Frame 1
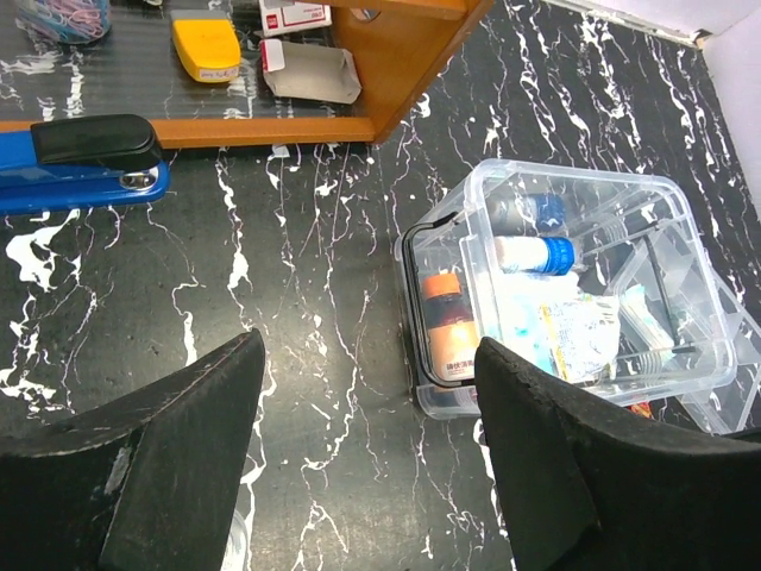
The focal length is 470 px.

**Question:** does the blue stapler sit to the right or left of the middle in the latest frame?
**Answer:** left

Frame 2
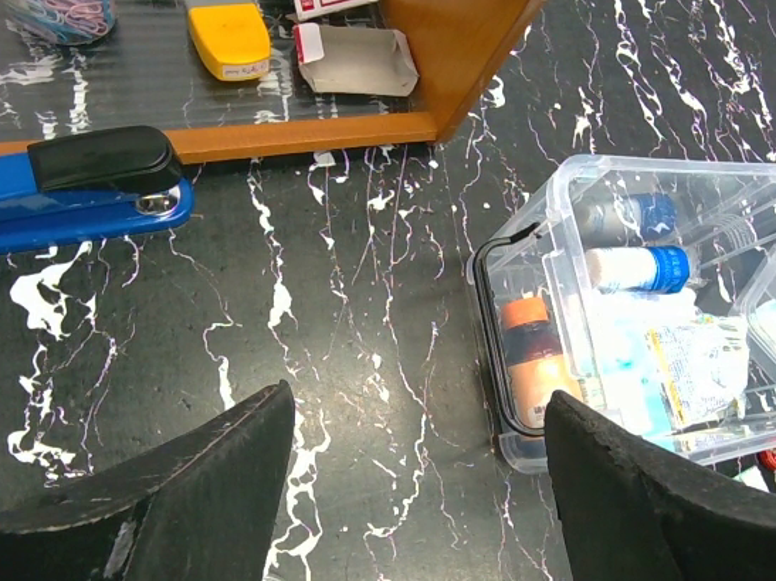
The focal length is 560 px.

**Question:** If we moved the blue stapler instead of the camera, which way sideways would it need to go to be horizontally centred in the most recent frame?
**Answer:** right

